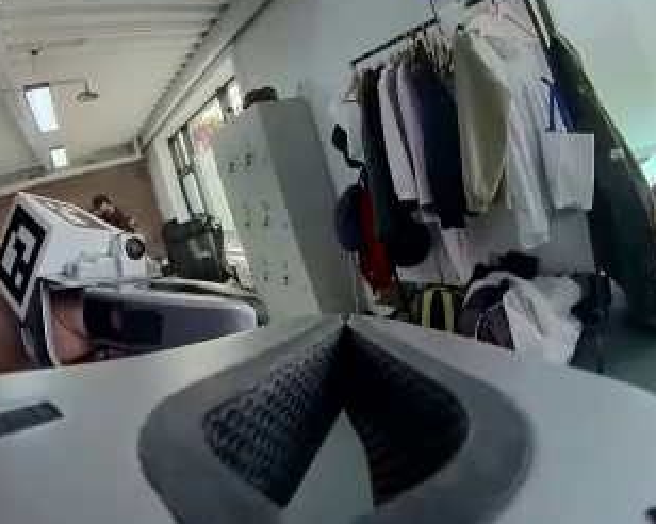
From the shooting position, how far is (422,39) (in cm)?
110.1

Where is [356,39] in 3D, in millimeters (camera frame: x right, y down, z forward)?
(160, -1277, 1561)

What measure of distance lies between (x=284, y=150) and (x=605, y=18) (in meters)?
1.977

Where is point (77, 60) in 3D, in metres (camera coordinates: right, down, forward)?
(-2.302, -1.611, 2.097)

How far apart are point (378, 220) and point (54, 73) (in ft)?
10.478

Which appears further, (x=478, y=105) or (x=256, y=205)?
(x=256, y=205)

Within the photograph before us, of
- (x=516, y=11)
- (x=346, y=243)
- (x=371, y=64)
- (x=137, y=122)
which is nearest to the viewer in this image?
(x=516, y=11)

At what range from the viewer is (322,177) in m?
2.165

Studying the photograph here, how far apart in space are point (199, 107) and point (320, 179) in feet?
9.476

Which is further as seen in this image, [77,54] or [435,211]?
[77,54]

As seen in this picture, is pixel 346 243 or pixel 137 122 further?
pixel 137 122

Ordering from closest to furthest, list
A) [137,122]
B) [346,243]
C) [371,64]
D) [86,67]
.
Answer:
1. [371,64]
2. [346,243]
3. [86,67]
4. [137,122]

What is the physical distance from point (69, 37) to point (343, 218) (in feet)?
8.345

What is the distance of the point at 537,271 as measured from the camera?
1.474 metres

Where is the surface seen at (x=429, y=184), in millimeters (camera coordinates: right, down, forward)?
(389, -286, 1173)

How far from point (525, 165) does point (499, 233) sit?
0.671m

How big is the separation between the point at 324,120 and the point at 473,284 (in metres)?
1.411

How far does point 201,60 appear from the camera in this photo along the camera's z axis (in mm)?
2772

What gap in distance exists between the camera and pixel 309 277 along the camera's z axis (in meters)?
2.168

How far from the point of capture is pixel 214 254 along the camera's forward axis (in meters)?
3.286

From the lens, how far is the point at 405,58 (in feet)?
3.711

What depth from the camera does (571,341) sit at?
41.92 inches

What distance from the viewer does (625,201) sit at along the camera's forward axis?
2.821 feet
